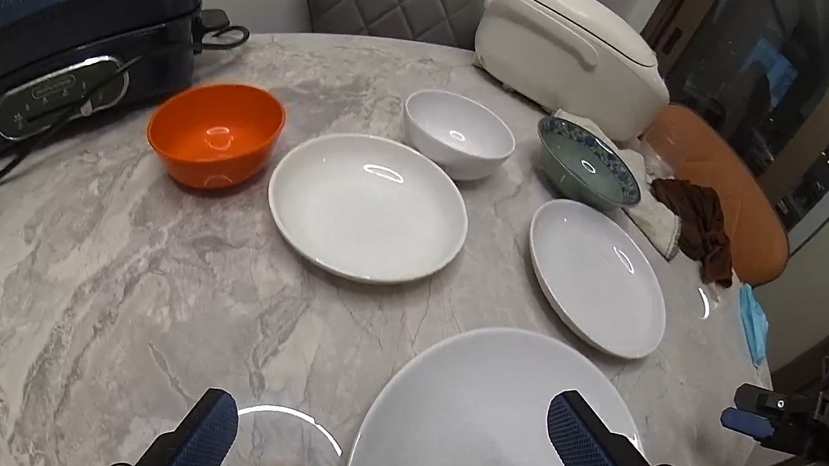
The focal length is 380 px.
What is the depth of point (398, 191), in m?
0.324
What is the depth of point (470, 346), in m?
0.229
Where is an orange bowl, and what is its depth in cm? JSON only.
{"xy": [216, 133], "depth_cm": 29.3}
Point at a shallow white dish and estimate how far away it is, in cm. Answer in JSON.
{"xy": [366, 206], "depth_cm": 30.4}
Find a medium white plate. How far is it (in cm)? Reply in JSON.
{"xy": [597, 276], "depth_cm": 33.7}
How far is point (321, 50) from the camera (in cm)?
45.9
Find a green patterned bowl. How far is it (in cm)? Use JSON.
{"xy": [587, 169], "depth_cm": 42.2}
